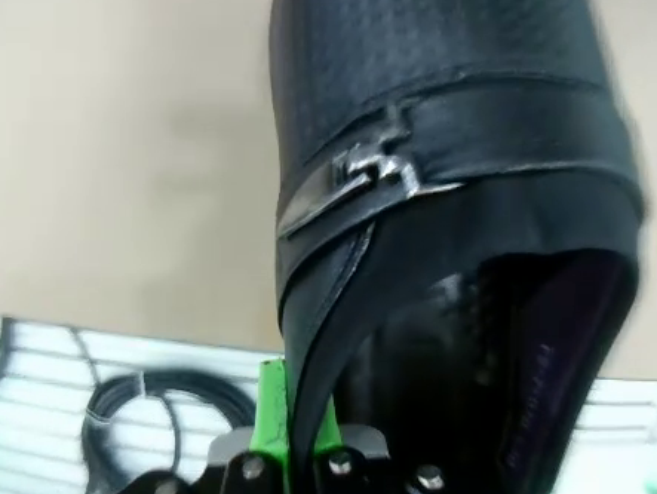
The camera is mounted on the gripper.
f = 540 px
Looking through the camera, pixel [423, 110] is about 4.1 inches away.
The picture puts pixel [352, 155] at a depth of 4.2 inches.
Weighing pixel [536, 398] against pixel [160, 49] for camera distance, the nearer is pixel [536, 398].
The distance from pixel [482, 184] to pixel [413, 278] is 0.8 inches.
